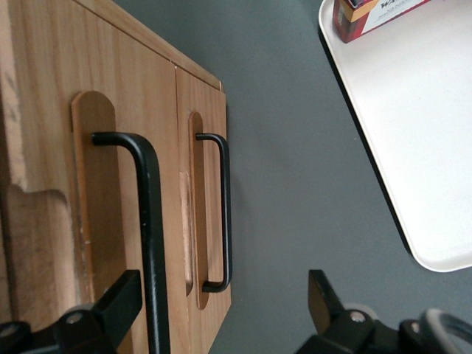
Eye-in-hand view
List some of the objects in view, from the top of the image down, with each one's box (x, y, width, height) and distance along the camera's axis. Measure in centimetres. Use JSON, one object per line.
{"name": "white tray", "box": [319, 0, 153, 272], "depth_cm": 35.0}
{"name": "wooden cabinet", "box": [0, 0, 230, 353], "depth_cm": 13.4}

